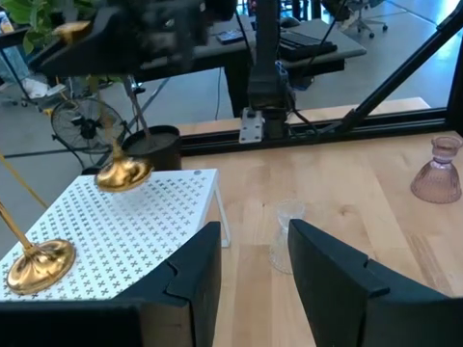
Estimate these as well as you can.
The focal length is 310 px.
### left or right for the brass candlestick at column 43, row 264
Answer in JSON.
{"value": "left"}

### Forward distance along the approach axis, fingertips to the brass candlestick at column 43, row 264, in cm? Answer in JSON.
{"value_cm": 16.0}

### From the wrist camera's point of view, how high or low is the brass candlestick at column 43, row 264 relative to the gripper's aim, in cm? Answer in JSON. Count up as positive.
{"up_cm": -13.0}

